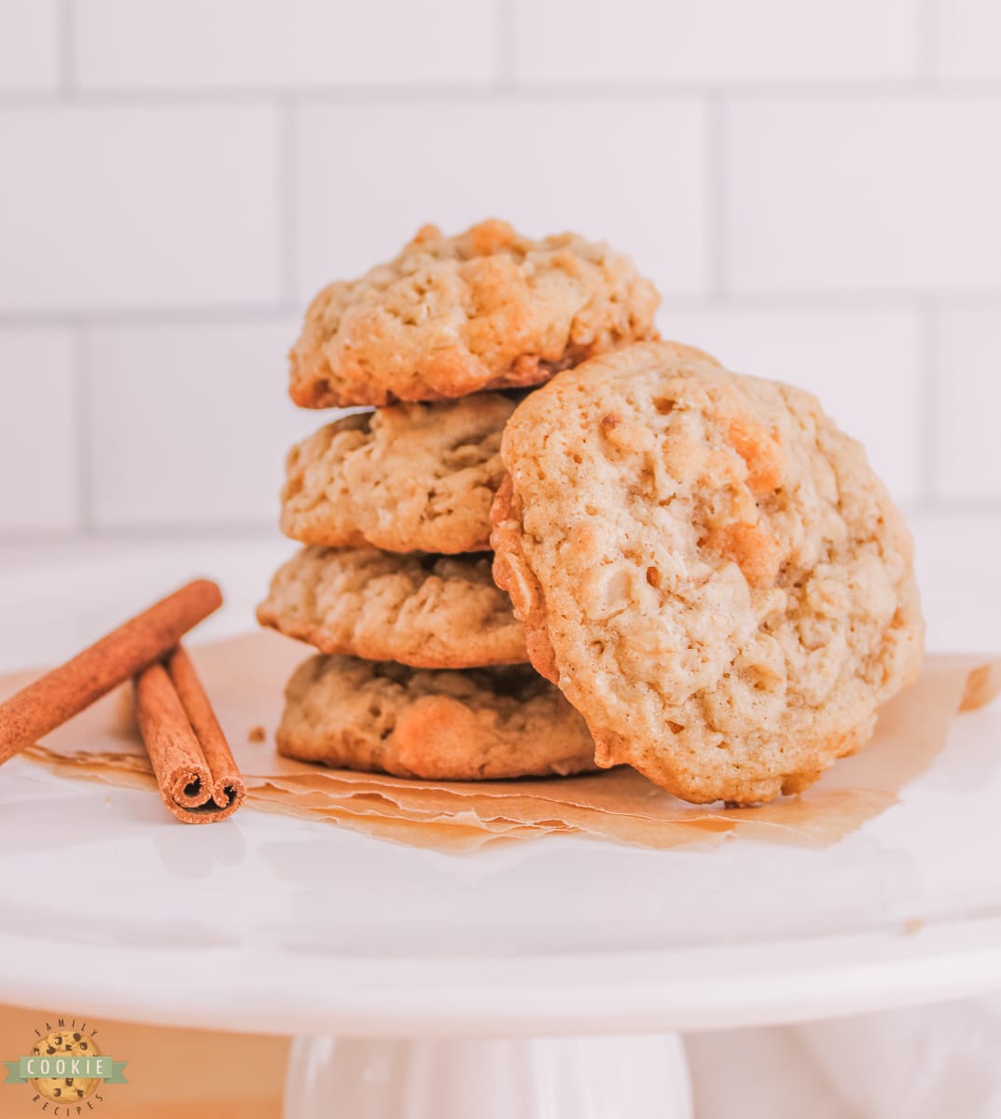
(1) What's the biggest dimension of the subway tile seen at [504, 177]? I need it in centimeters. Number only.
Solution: 14.1
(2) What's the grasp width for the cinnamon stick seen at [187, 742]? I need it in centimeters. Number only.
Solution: 1.3
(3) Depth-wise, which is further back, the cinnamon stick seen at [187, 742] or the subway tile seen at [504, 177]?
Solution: subway tile
